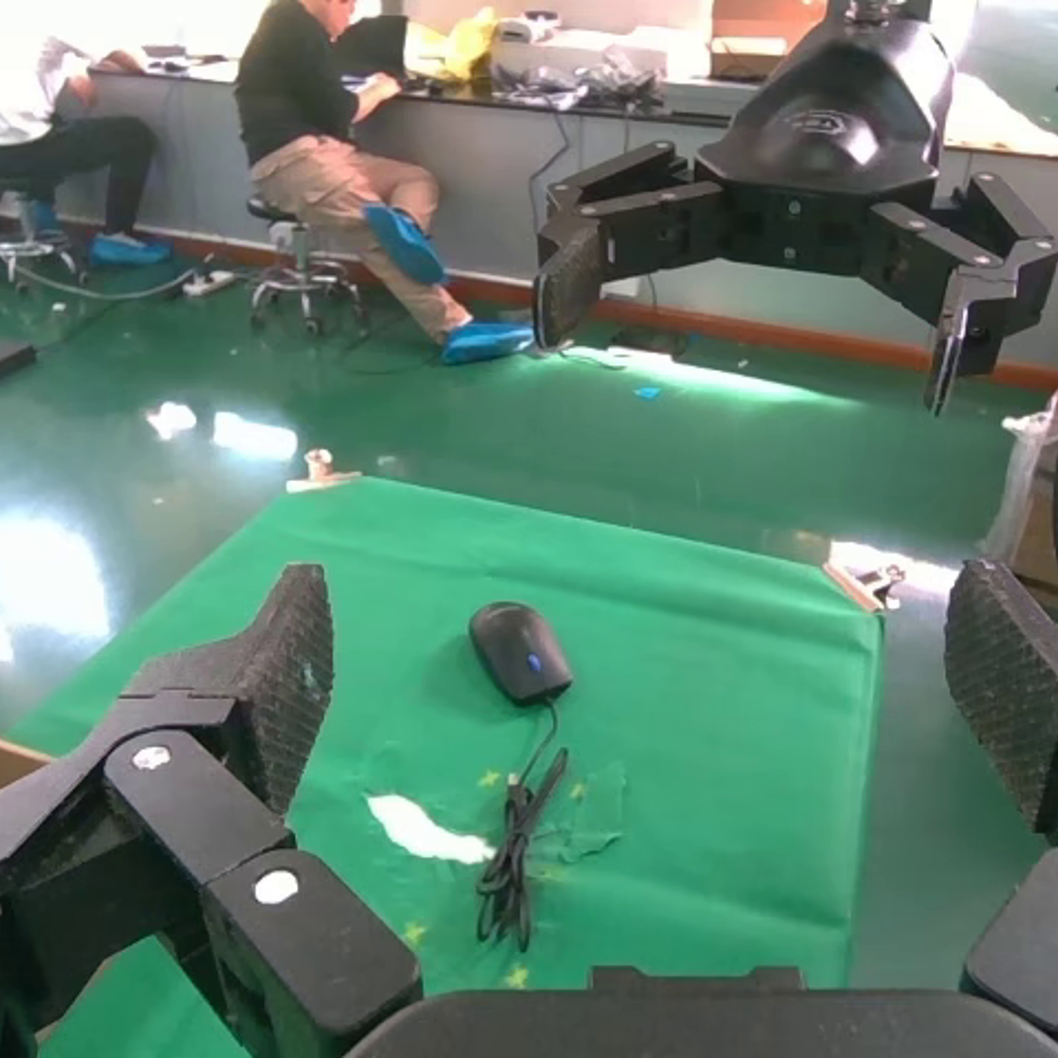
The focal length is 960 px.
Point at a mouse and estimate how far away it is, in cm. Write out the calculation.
Position in the image: (523, 653)
Edge pixels: (485, 669), (554, 635)
Apparent size = sqrt((554 - 485)^2 + (669 - 635)^2) = 77 px
Physical size ≈ 5.8 cm
Distance = focal length * physical size / apparent size = 960 * 5.8 / 77 = 72.3 cm
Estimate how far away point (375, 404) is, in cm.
248.0
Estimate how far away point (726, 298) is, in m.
2.872
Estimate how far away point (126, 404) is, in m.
2.417
